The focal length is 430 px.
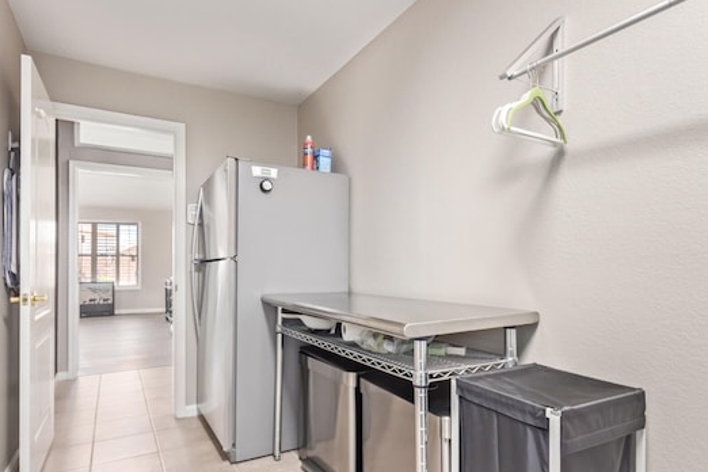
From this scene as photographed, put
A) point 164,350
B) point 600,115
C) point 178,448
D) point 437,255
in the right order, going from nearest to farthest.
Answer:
point 600,115
point 437,255
point 178,448
point 164,350

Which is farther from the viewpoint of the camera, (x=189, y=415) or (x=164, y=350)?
(x=164, y=350)

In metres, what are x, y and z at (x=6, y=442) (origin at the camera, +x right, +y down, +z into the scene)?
(-1.72, 1.02, 2.03)

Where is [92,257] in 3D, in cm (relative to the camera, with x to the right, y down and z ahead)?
(-567, 45, 895)

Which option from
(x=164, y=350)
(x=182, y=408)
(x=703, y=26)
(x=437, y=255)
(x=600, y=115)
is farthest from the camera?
(x=164, y=350)

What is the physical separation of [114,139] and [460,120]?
3.67m

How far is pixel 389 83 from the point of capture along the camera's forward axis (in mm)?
2430

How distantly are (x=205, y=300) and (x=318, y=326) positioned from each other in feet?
3.38

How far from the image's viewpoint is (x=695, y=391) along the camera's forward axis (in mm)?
1181

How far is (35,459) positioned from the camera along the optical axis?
79.7 inches

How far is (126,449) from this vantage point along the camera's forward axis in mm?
2467

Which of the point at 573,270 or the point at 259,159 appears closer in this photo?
the point at 573,270

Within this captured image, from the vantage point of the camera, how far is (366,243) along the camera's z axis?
258 centimetres

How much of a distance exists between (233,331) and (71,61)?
2131 millimetres

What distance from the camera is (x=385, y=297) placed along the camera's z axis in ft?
7.51

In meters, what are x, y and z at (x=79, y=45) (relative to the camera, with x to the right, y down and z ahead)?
(-1.72, -1.19, 2.56)

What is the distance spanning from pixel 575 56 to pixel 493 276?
2.76 feet

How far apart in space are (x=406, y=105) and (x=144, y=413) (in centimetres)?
280

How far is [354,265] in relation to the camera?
2.68 m

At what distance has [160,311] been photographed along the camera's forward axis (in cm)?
935

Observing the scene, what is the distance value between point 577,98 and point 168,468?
2.54 meters

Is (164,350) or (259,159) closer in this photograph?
(259,159)

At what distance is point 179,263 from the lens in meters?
3.05
